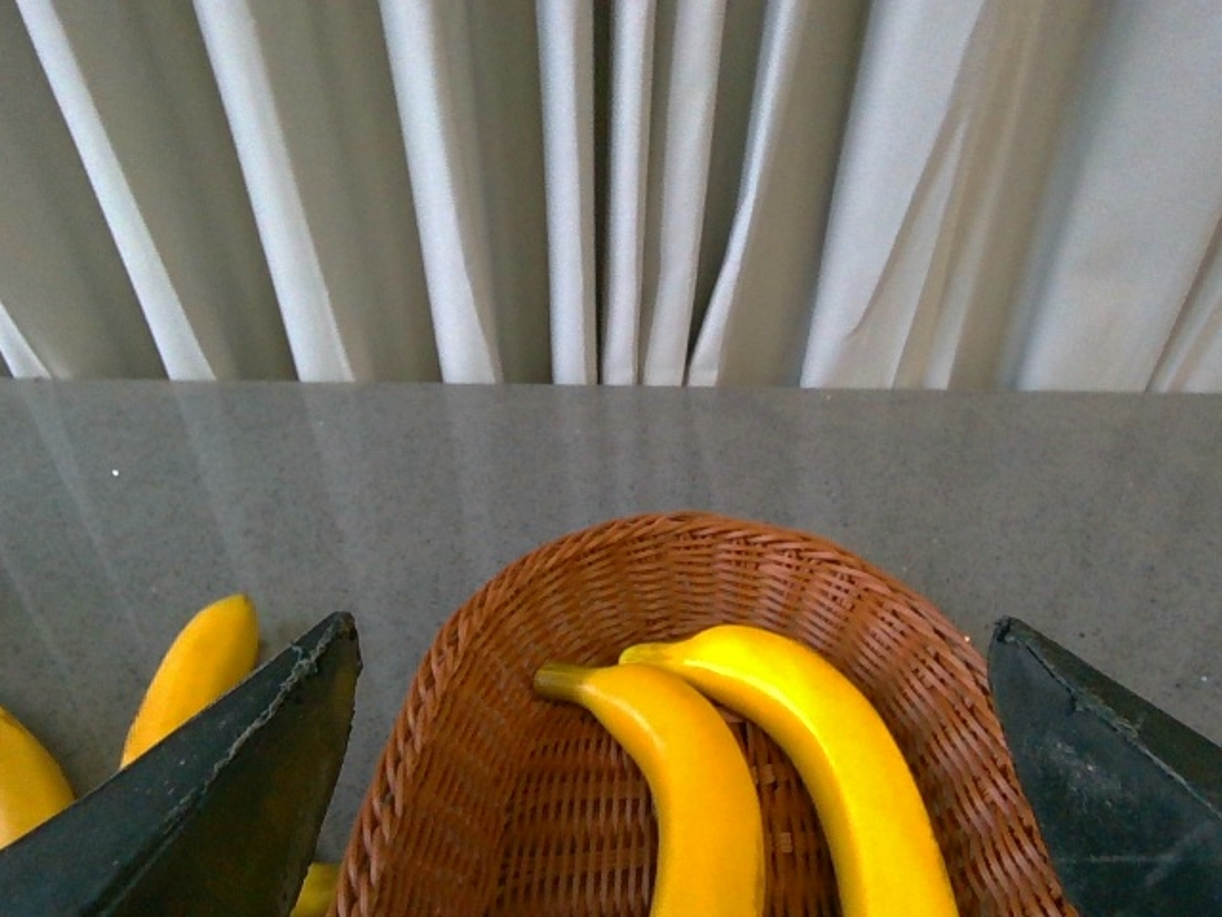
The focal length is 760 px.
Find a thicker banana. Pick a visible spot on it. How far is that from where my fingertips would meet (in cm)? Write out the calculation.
Where the fingertips would meet: at (670, 637), depth: about 10.0 cm
Thicker banana: at (214, 650), depth: about 36.8 cm
Forward = object depth - fingertip depth = 36.8 - 10.0 = 26.8 cm
Right of the fingertips: about -20.1 cm
Down from the fingertips: about 6.7 cm
Straight-line distance = sqrt(forward^2 + right^2 + down^2) = sqrt(26.8^2 + (-20.1)^2 + 6.7^2) = 34.2 cm
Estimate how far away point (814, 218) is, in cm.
59.5
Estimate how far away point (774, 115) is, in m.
0.52
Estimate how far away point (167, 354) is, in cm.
68.1
